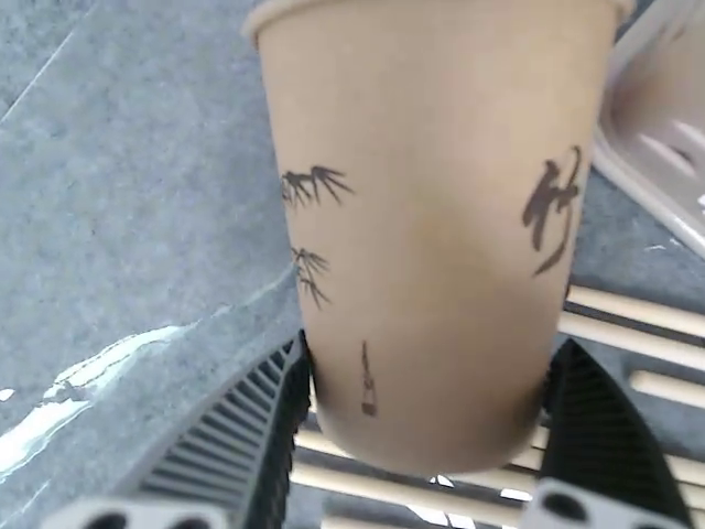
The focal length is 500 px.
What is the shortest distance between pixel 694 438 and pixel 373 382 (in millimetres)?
102

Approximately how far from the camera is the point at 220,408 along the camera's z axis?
95mm

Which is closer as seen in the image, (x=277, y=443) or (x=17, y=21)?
(x=277, y=443)

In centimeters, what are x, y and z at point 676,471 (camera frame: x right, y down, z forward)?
(8.8, 5.6, 13.5)

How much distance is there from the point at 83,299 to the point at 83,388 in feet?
0.10

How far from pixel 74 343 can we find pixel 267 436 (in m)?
0.11

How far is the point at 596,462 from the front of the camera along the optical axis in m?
0.08

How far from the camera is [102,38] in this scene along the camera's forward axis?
0.15m

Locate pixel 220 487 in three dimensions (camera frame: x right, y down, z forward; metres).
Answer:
(-0.021, 0.035, 0.080)

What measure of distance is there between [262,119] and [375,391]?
0.09 m

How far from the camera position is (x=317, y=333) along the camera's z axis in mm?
99

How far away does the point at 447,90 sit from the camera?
6.7cm

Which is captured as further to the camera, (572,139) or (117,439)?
(117,439)

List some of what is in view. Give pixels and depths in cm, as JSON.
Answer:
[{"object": "basket wall", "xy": [661, 111], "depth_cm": 10.0}, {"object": "tan paper cup", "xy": [430, 219], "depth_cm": 7.6}]

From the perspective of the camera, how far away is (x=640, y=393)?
137 millimetres

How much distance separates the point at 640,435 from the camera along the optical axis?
87 millimetres

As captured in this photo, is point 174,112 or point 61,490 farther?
point 61,490

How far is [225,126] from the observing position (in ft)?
0.49
